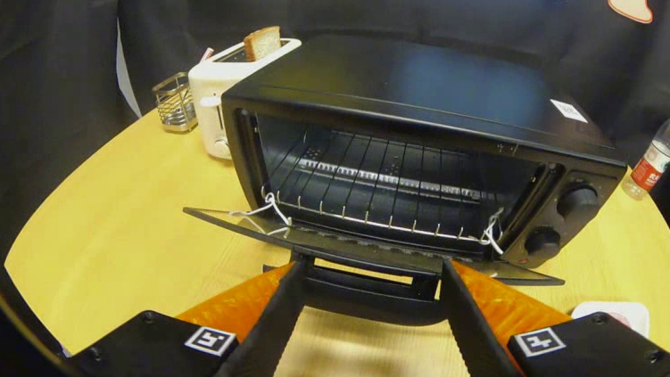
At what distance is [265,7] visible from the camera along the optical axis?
0.51 meters

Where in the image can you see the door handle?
(373, 289)

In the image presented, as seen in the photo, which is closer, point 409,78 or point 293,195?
point 409,78

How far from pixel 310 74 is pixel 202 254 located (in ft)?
0.86

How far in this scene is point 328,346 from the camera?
0.23 m

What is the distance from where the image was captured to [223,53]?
1.178 ft

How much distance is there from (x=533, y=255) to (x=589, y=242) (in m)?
0.18

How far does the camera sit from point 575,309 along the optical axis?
0.21 meters

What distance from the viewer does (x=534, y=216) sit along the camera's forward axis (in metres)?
0.20

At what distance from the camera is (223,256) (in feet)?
1.03

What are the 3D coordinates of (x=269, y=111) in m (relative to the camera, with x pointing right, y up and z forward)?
(-0.050, 0.063, 0.202)

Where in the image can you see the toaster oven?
(417, 155)

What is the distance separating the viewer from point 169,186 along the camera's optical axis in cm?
40.0

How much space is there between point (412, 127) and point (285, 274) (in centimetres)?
13.0

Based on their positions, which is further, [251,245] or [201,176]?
[201,176]

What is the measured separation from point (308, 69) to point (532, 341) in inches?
10.45

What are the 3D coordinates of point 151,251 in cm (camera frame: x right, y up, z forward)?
(-24.9, -10.6, 31.6)

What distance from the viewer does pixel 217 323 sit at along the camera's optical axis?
8.8 cm

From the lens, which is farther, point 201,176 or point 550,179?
point 201,176
